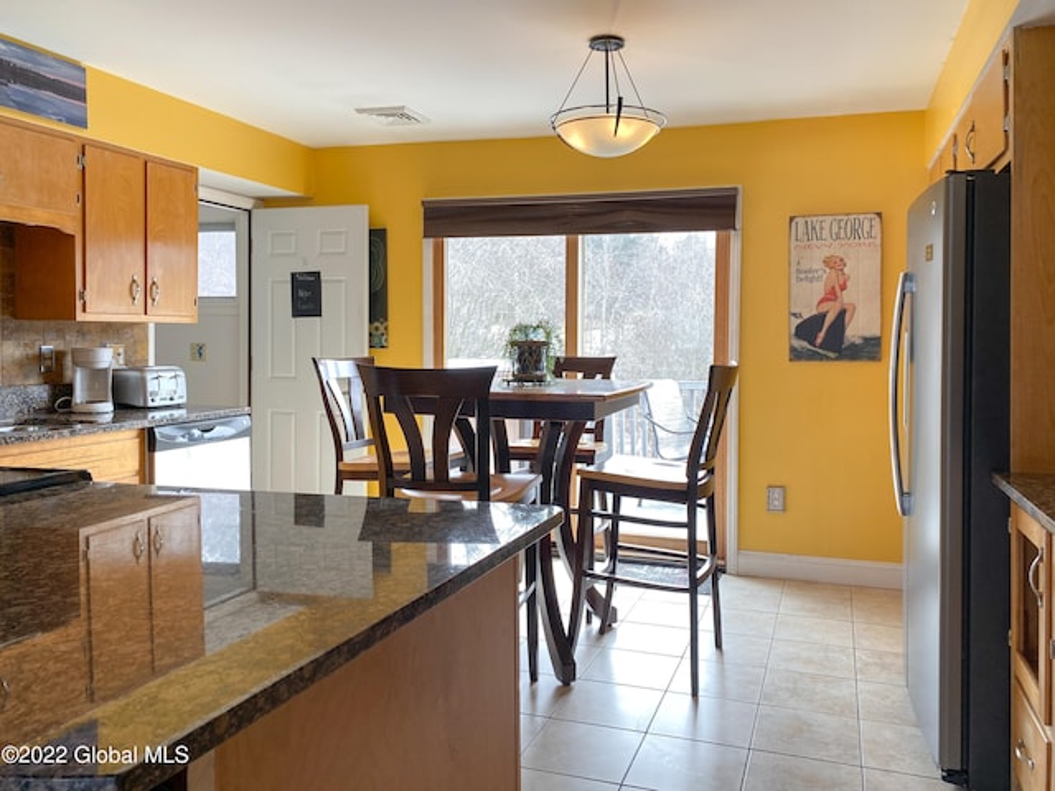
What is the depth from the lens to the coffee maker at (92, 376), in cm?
406.6
